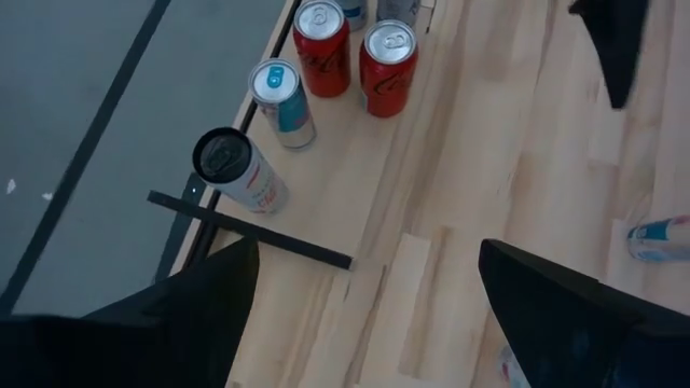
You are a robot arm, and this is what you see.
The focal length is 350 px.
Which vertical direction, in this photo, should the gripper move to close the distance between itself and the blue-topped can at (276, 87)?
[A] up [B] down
A
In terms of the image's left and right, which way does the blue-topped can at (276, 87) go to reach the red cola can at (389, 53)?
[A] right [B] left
A
